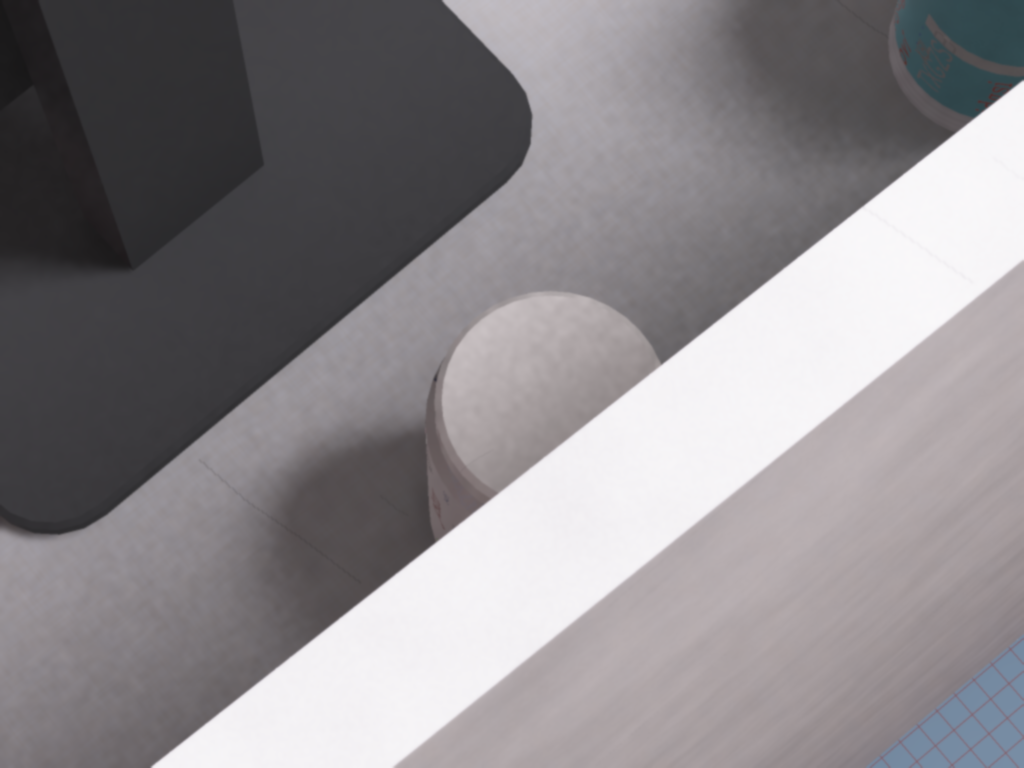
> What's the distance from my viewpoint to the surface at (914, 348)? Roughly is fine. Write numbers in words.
Fifteen inches
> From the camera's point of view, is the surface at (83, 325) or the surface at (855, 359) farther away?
The surface at (83, 325)
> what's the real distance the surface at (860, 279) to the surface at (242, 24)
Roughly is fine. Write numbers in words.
Twenty-one inches
